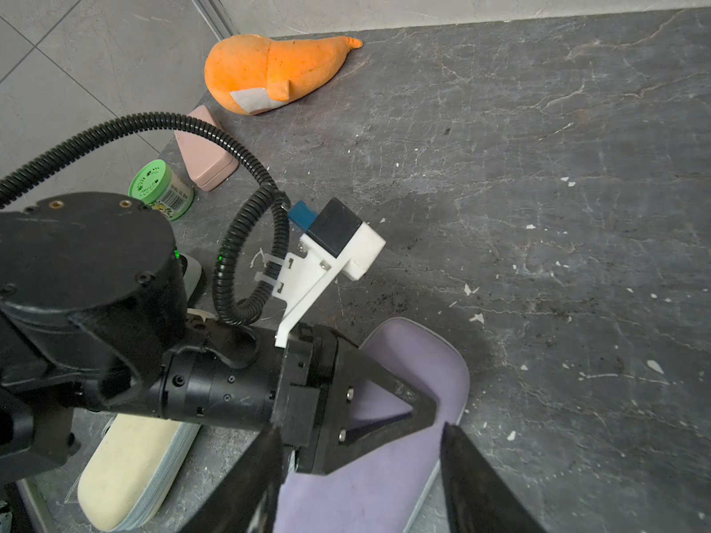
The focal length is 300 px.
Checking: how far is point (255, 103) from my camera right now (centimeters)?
42.9 cm from the camera.
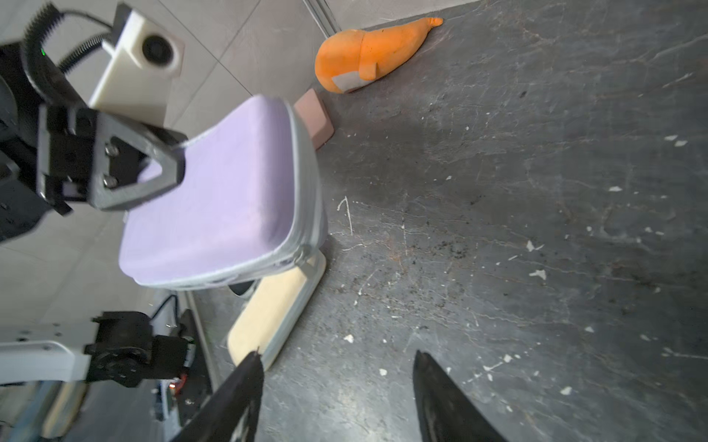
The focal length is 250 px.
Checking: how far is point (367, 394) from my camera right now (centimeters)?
25.5 cm from the camera.
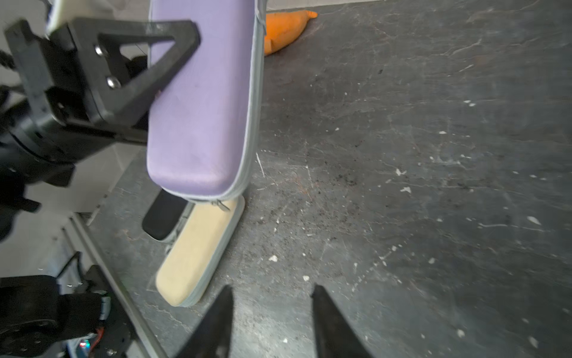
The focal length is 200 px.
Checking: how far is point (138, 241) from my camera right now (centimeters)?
37.8 cm from the camera.
